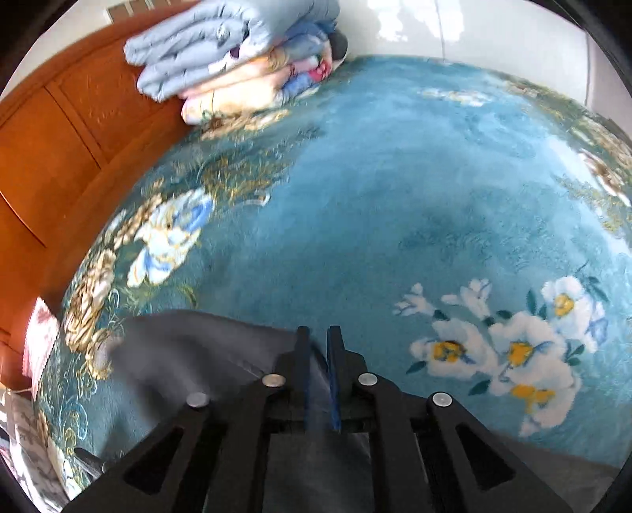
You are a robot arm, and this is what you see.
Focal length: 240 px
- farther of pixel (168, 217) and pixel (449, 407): Pixel (168, 217).
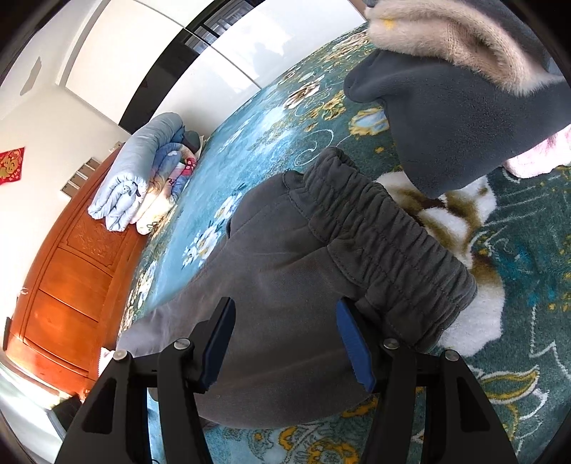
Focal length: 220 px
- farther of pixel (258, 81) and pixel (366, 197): Pixel (258, 81).
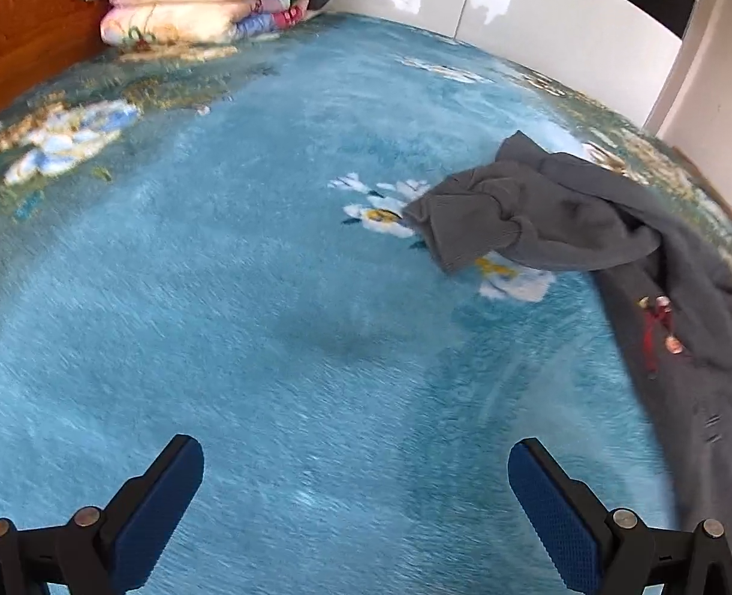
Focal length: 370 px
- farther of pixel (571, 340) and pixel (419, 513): Pixel (571, 340).
